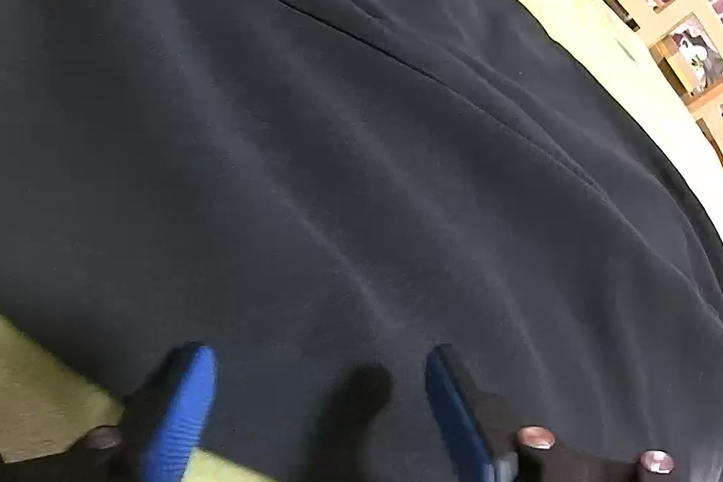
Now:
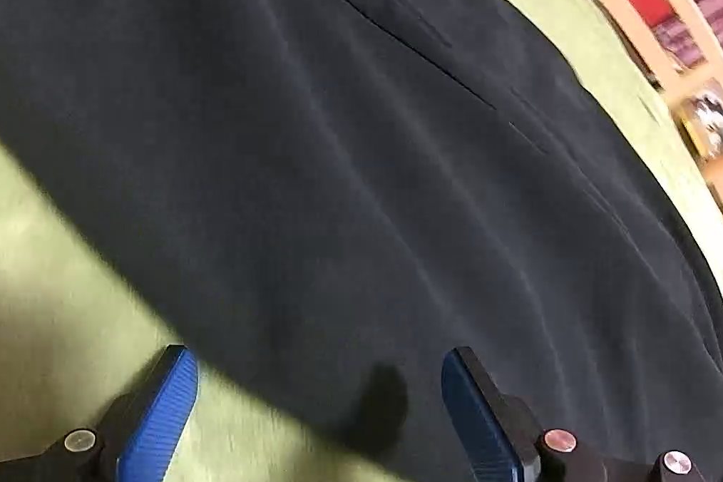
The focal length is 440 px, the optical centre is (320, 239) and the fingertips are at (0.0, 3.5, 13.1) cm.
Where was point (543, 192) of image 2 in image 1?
[500, 165]
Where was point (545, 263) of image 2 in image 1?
[514, 240]
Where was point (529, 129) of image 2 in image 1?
[483, 98]
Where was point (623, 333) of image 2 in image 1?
[610, 302]
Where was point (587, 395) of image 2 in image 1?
[571, 375]
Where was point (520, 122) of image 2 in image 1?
[471, 92]
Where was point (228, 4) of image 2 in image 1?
[128, 21]
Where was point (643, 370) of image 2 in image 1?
[636, 337]
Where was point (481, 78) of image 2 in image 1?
[423, 50]
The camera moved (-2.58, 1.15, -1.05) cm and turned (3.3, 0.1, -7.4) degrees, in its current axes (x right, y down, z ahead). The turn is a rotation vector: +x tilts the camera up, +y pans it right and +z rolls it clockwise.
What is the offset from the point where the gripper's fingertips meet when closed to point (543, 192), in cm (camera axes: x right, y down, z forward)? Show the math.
Match in image 1: (500, 165)
Lens distortion: too large to triangulate
Depth by eye ≈ 21.1 cm
Right of the camera ≈ 11.8 cm
Down from the camera ≈ -2.5 cm
From the fingertips = (right, down, depth) − fingertips = (11.8, -2.5, 21.1) − (0.0, 3.5, 13.1) = (11.8, -6.0, 8.0) cm
If I closed now, would that point be between the fingertips? no
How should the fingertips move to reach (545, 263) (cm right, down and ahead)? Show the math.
Match in image 1: (514, 240)
Lens distortion: too large to triangulate
Depth by eye ≈ 20.0 cm
Right of the camera ≈ 11.3 cm
Down from the camera ≈ 1.2 cm
From the fingertips = (right, down, depth) − fingertips = (11.3, 1.2, 20.0) − (0.0, 3.5, 13.1) = (11.3, -2.3, 6.9) cm
If I closed now, would that point be between the fingertips? no
